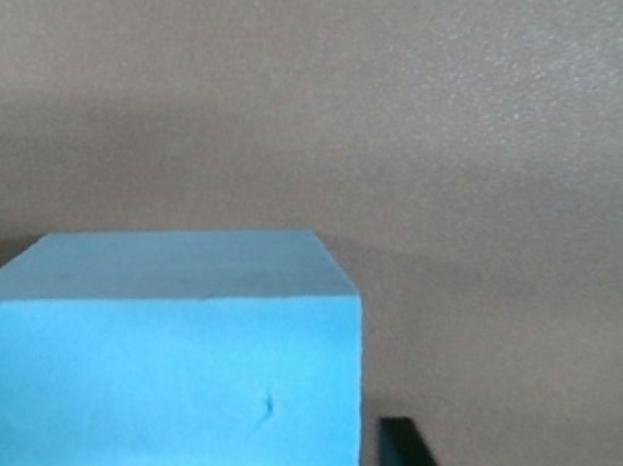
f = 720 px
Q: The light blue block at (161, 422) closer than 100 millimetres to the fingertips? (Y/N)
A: Y
